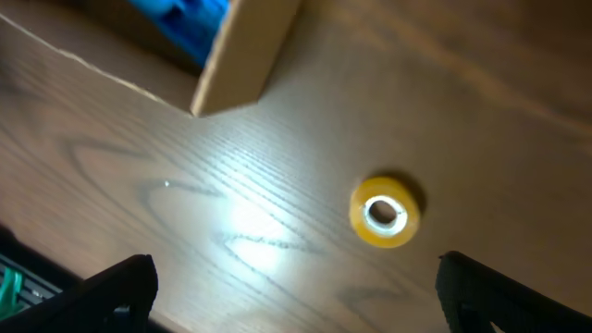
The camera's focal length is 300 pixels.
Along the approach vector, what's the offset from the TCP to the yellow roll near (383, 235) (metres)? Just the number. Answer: 0.134
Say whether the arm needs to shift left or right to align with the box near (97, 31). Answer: left
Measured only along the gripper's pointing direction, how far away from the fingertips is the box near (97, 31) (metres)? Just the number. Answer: 0.190
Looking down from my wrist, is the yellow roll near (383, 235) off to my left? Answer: No.
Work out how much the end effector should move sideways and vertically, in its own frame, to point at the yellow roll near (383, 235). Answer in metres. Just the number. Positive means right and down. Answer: [0.075, 0.088]
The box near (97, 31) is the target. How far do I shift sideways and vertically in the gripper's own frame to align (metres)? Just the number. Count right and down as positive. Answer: [-0.159, -0.069]
